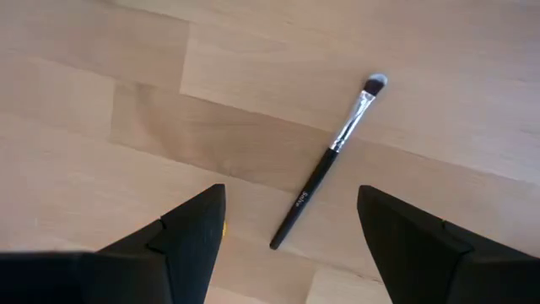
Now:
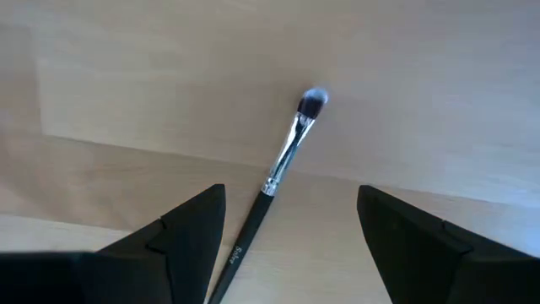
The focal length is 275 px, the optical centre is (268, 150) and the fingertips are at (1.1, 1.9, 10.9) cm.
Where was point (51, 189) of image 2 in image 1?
[173, 134]
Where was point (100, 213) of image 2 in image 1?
[205, 157]
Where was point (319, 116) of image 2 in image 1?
[379, 94]
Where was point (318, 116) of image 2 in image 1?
[378, 94]
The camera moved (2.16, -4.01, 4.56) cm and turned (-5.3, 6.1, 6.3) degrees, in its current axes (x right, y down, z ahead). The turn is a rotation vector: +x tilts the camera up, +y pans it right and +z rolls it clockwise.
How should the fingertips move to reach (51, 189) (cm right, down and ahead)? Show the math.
Same point in image 1: (173, 134)
Lens distortion: small
Corrected for the turn = (173, 134) rotated by (5.3, -6.1, -6.3) degrees = (135, 120)
Parallax in x = 135 - 51 = 84 px
Pixels from centre = 135 - 268 = -133 px
Depth = (focal length * move right - pixels from centre * move ahead) / parallax = (275 * 2.16 - (-133) * 4.56) / 84 = (594 - (-606.48)) / 84 = 1200.48 / 84 = 14.3 cm
Right of the camera = (x - centre x) * depth / focal length = (51 - 268) * 14.3 / 275 = -11.3 cm
Down from the camera = (y - centre y) * depth / focal length = (189 - 150) * 14.3 / 275 = 2.0 cm
Offset = (right, down, depth) - fingertips = (-11.3, 2.0, 14.3) - (1.1, 1.9, 10.9) = (-12.4, 0.1, 3.4) cm
Is that point where the fingertips would close? no
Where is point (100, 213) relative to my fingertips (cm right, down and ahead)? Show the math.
Same point in image 1: (205, 157)
Lens distortion: small
Corrected for the turn = (205, 157) rotated by (5.3, -6.1, -6.3) degrees = (173, 140)
Parallax in x = 173 - 100 = 73 px
Pixels from centre = 173 - 268 = -95 px
Depth = (focal length * move right - pixels from centre * move ahead) / parallax = (275 * 2.16 - (-95) * 4.56) / 73 = (594 - (-433.2)) / 73 = 1027.2 / 73 = 14.1 cm
Right of the camera = (x - centre x) * depth / focal length = (100 - 268) * 14.1 / 275 = -8.6 cm
Down from the camera = (y - centre y) * depth / focal length = (213 - 150) * 14.1 / 275 = 3.2 cm
Offset = (right, down, depth) - fingertips = (-8.6, 3.2, 14.1) - (1.1, 1.9, 10.9) = (-9.7, 1.3, 3.2) cm
Is that point where the fingertips would close? no
